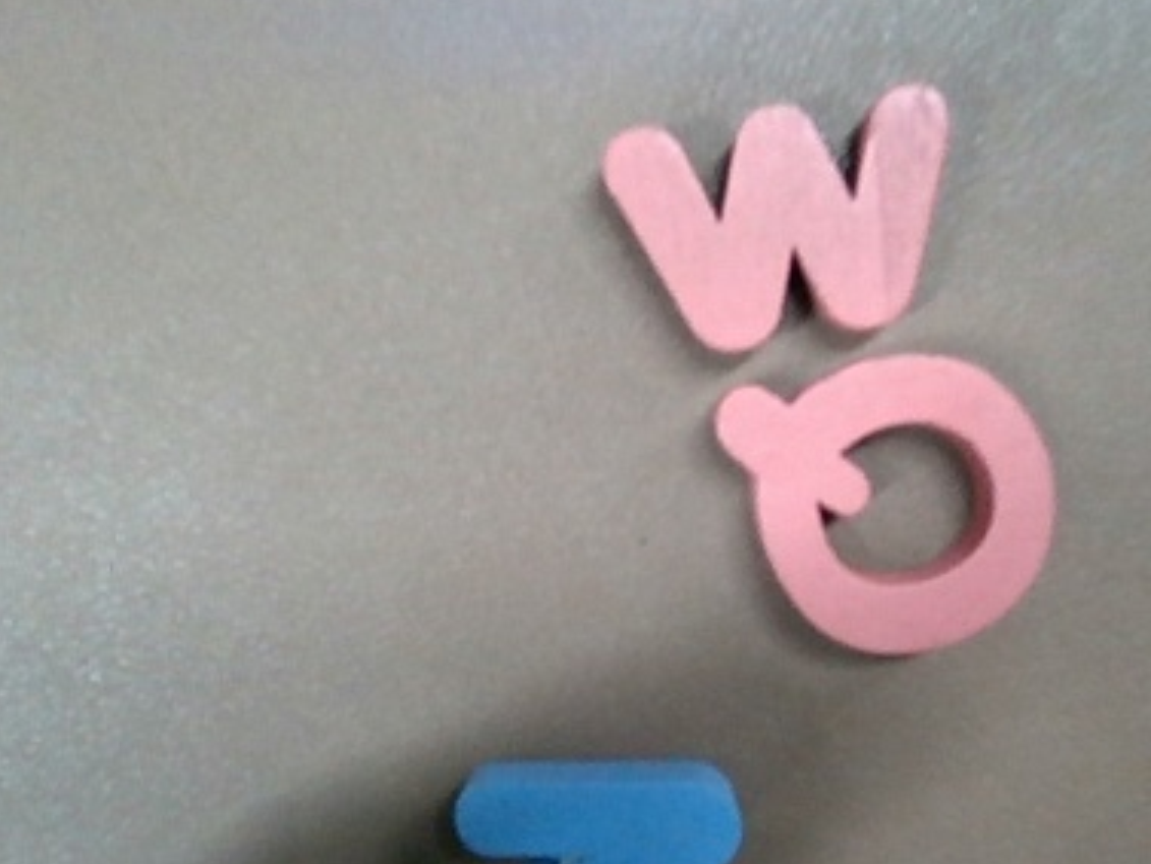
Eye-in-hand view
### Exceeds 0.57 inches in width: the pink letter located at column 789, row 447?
yes

